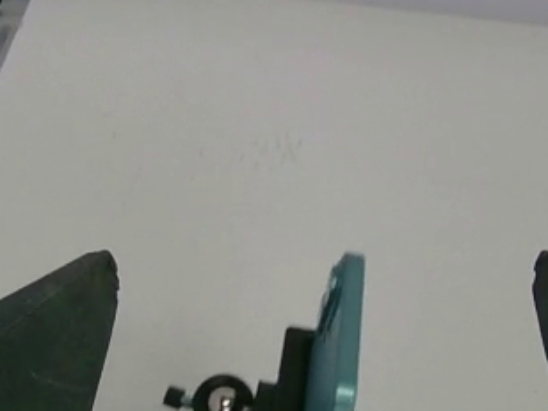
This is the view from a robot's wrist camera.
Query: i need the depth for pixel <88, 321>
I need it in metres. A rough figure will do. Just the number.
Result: 0.13
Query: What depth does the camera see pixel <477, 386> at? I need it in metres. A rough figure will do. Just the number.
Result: 0.51
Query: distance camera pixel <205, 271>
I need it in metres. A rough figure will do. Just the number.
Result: 0.56
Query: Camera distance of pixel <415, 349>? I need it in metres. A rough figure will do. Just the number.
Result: 0.52
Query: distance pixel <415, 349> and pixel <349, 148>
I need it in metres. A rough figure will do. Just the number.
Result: 0.21
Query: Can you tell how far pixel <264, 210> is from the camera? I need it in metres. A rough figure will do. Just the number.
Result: 0.60
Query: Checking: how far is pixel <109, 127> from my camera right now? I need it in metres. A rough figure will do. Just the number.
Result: 0.64
